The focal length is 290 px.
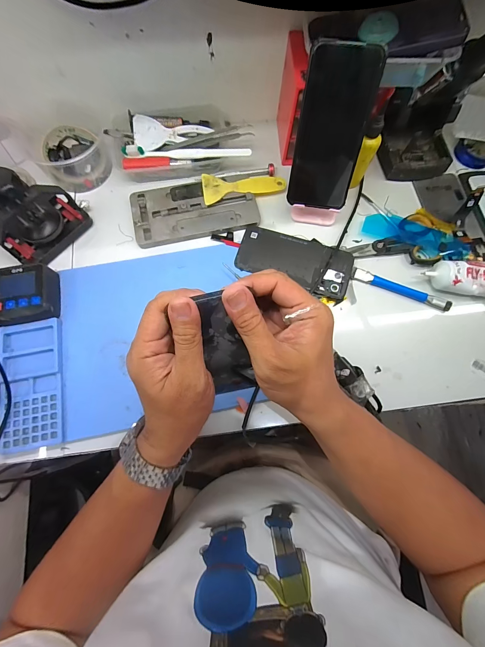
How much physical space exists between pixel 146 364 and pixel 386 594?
0.27 meters

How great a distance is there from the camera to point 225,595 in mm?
249

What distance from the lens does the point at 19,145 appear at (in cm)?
43.8

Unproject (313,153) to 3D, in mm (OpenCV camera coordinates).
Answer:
(88, -210, 356)

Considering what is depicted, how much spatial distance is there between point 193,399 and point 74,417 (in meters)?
0.21

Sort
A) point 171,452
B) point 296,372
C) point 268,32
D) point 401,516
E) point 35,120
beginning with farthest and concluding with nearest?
point 35,120 → point 268,32 → point 401,516 → point 171,452 → point 296,372

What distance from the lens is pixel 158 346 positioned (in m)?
0.23

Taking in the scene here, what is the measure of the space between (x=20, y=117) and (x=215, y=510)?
23.82 inches

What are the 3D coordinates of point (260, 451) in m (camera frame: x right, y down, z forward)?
(0.031, 0.215, 0.484)

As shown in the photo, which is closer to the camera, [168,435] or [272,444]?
[168,435]

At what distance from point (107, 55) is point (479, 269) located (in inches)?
22.36

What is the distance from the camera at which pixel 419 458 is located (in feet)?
0.91

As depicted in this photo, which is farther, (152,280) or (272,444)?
(272,444)

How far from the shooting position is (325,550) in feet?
0.93

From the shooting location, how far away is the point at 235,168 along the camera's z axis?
45.4cm

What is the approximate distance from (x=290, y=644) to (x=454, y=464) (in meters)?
1.22

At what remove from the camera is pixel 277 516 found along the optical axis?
317 mm

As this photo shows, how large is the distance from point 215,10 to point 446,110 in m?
0.34

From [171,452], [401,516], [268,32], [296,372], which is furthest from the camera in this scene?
[268,32]

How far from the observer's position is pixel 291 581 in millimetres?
254

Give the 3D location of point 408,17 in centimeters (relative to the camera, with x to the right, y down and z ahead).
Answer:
(19.2, -35.5, 33.4)

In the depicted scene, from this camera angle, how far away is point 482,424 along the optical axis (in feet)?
3.66

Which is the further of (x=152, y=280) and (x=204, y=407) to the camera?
(x=152, y=280)
